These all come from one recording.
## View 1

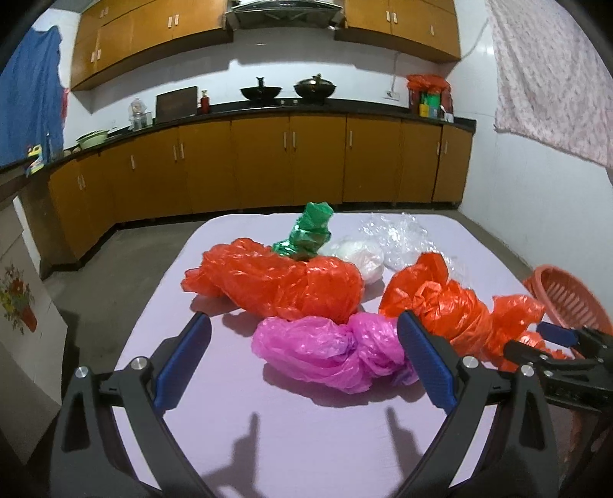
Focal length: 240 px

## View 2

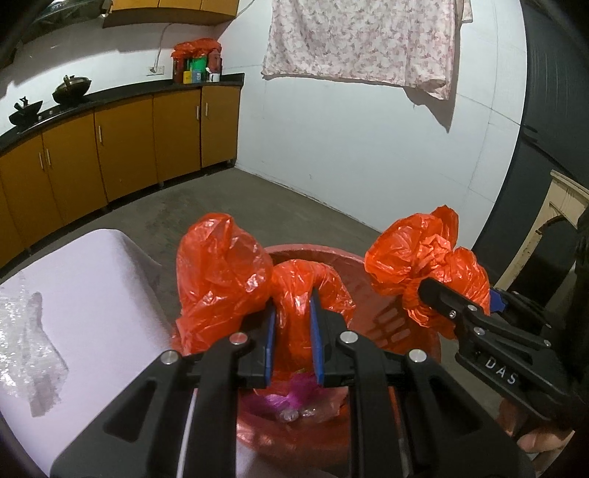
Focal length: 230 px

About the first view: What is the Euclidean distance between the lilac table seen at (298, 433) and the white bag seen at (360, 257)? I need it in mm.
188
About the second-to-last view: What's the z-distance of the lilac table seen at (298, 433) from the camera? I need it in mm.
135
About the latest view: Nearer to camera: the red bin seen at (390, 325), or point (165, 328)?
point (165, 328)
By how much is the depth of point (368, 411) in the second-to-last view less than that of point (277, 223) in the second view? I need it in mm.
1131
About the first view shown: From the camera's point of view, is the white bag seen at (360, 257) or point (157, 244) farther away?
point (157, 244)
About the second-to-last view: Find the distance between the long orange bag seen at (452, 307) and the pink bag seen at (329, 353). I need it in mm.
108
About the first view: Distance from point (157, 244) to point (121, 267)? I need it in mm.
312
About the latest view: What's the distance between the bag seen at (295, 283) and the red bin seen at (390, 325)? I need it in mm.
239
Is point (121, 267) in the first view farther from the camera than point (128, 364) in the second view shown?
yes
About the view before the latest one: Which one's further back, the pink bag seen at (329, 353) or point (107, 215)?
point (107, 215)
